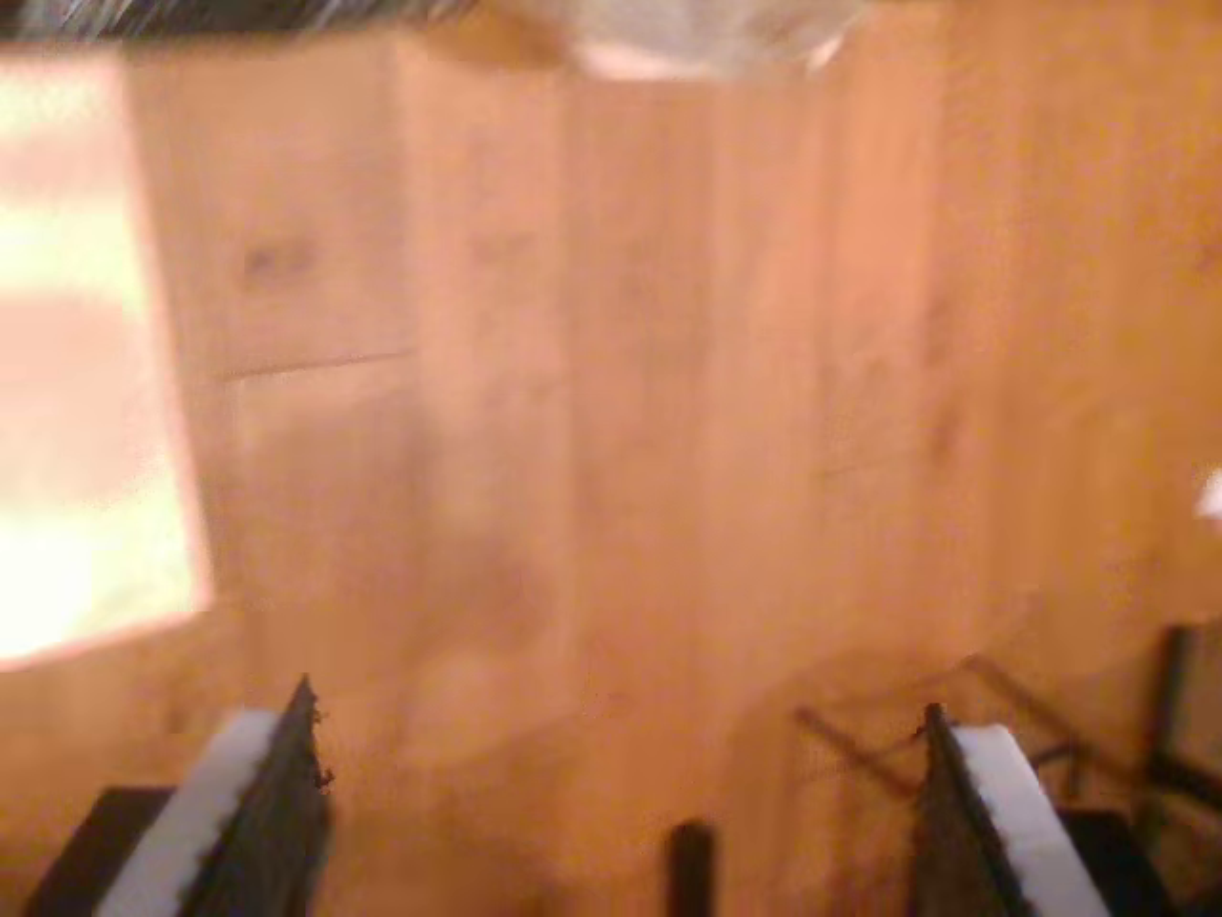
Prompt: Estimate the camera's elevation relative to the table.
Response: Approx. 14.0 inches.

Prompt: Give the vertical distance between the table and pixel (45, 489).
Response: Approx. 1.4 inches.

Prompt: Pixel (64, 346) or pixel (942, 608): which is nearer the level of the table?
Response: Pixel (942, 608).

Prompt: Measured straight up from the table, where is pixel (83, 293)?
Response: Approx. 1.4 inches.

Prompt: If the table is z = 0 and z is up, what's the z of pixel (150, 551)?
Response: Approx. 1.3 inches.

